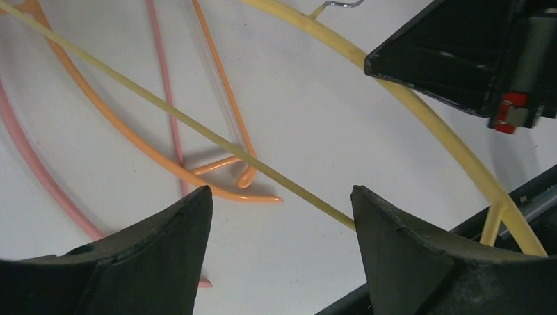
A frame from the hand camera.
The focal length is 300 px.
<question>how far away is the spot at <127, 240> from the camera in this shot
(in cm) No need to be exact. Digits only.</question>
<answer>8</answer>
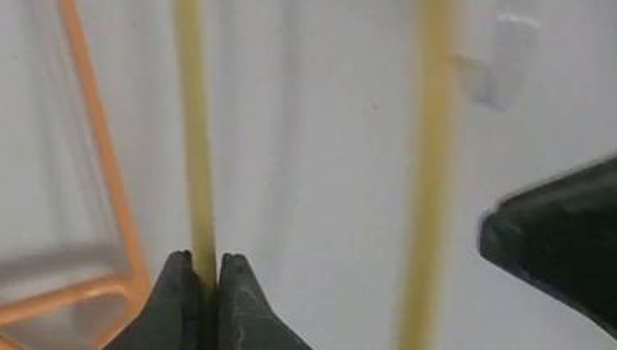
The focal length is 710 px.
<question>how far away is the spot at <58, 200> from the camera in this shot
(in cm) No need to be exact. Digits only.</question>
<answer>24</answer>
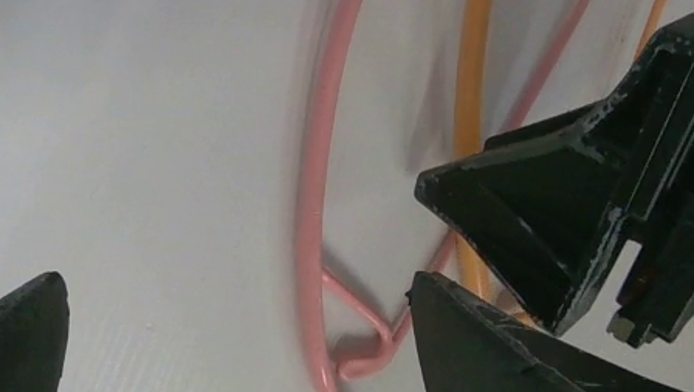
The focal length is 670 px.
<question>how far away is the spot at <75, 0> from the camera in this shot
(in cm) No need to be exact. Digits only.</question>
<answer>20</answer>
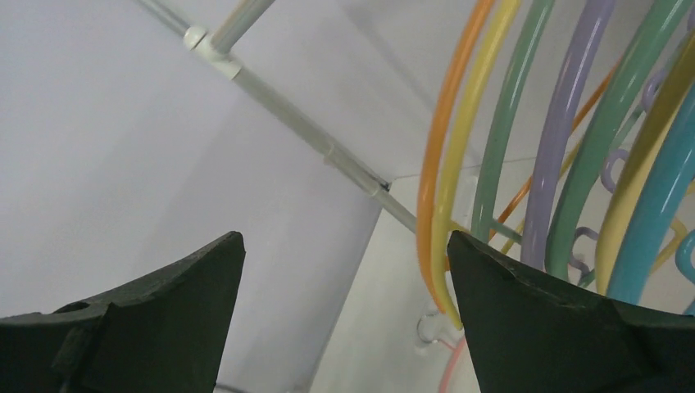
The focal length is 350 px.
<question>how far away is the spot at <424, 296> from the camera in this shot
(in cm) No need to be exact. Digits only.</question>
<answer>69</answer>
